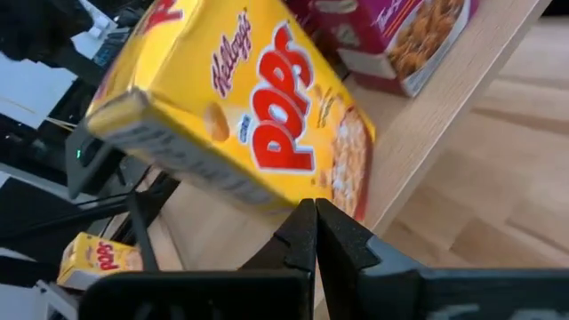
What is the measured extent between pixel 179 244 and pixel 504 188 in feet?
0.94

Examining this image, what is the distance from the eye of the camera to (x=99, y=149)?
0.87 metres

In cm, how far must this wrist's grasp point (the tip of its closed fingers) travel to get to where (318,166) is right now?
2.2

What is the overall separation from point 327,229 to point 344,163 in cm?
6.3

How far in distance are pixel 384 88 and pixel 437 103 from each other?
3.3 centimetres

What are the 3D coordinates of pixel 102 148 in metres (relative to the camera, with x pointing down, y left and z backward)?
(-0.034, 0.565, -0.862)

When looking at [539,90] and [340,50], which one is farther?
[539,90]

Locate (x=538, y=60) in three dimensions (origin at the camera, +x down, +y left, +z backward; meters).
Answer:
(-0.100, -0.248, -0.286)

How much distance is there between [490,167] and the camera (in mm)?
265

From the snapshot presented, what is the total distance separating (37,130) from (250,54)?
362.5cm

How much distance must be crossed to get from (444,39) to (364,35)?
58 millimetres

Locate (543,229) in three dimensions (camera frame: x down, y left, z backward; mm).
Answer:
(54, -197, -221)

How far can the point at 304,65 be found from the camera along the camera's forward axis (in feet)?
0.40

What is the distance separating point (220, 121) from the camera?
9.1 cm

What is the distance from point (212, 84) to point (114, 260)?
517 mm

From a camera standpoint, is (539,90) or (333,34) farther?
(539,90)

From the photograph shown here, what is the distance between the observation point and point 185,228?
0.25 meters

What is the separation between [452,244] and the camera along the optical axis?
25.4 cm

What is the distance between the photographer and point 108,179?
882mm

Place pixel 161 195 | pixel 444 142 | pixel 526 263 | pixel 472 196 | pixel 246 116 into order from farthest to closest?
pixel 161 195 > pixel 472 196 > pixel 526 263 > pixel 444 142 > pixel 246 116

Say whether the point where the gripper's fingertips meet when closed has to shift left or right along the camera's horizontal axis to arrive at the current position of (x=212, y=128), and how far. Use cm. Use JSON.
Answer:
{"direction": "left", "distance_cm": 3.4}

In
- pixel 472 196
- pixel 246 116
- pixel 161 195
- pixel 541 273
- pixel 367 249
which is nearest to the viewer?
pixel 541 273

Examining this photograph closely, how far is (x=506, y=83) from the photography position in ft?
0.96

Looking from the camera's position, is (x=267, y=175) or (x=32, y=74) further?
(x=32, y=74)

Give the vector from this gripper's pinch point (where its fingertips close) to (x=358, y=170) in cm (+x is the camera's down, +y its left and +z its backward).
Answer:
(-1.3, -2.5, -4.1)

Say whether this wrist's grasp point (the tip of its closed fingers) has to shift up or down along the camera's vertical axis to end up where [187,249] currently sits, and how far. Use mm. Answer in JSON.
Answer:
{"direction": "down", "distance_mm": 53}

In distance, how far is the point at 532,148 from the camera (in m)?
0.25
